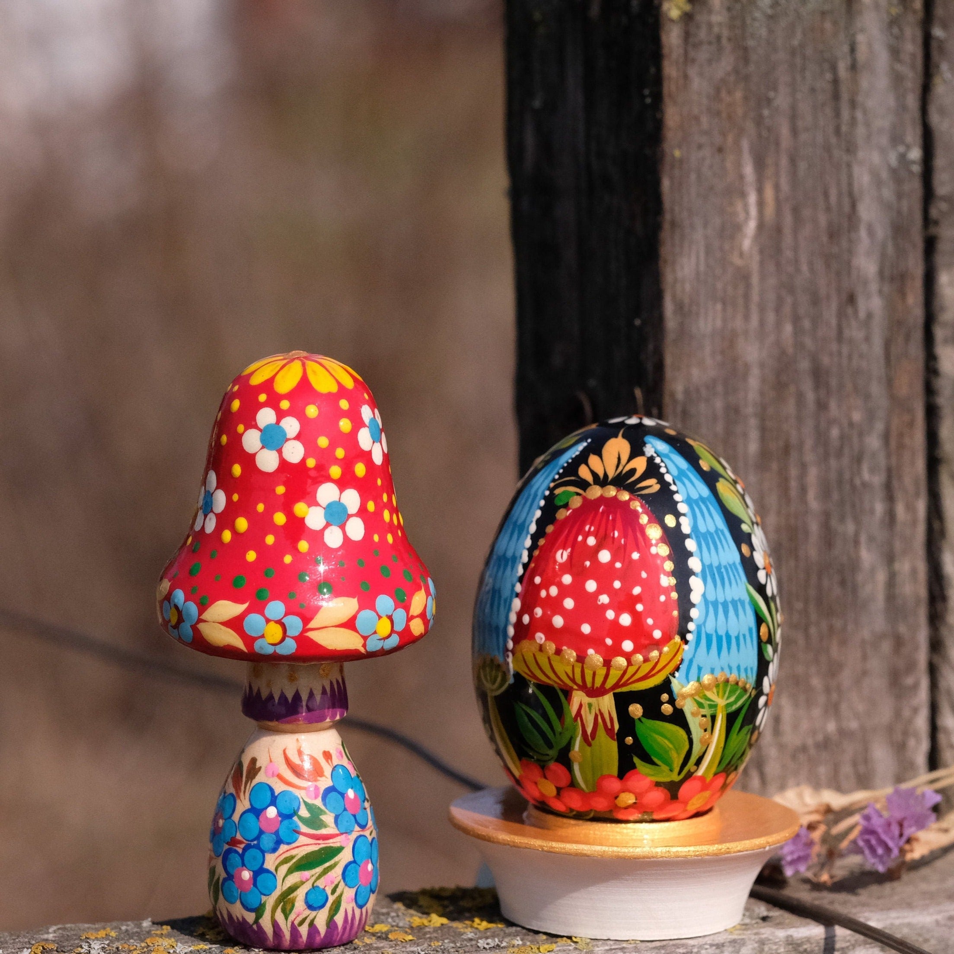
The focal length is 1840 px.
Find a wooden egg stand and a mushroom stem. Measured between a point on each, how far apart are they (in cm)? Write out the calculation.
Wooden egg stand: at (622, 866), depth: about 37.9 cm
Mushroom stem: at (292, 817), depth: about 37.2 cm
Gap in the image plane: about 6.8 cm
Depth gap = 37.9 - 37.2 = 0.7 cm
Distance = sqrt(gap in the image plane^2 + depth gap^2) = sqrt(6.8^2 + 0.7^2) = 6.8 cm
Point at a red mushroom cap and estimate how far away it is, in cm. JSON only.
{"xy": [298, 526], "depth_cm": 36.7}
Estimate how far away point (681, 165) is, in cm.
43.9
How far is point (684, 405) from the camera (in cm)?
44.2
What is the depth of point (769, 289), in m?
0.449
